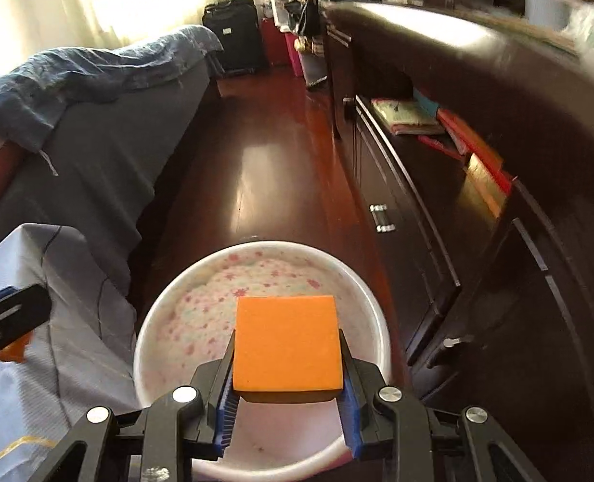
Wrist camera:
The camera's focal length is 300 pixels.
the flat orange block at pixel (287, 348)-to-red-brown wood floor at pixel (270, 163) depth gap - 1.126 metres
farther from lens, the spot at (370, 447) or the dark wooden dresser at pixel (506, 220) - the dark wooden dresser at pixel (506, 220)
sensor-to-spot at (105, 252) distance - 0.621 metres
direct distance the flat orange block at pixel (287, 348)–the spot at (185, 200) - 1.110 metres
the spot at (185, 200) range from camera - 1.095 metres
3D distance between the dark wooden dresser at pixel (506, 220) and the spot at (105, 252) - 0.774 metres
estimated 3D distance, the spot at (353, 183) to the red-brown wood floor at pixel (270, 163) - 0.376 metres
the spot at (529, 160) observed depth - 0.152 metres
